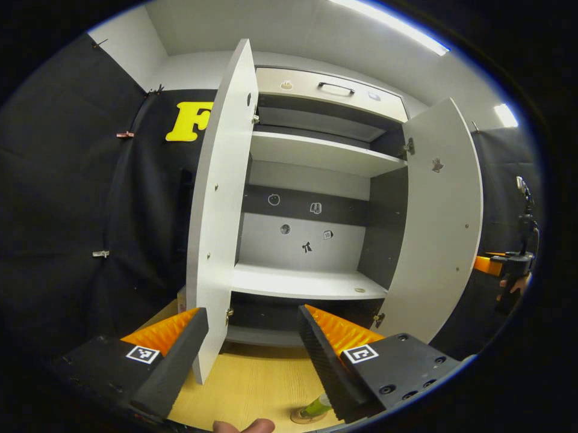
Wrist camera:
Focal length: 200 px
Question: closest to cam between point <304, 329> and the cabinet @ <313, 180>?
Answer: point <304, 329>

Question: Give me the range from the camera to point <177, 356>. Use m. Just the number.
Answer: 0.060

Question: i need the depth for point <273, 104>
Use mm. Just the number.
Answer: 525

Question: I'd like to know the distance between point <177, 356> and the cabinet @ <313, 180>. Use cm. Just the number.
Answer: 73.9

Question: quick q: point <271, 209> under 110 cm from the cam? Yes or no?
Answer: yes

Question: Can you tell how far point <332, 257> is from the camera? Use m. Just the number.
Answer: 0.750

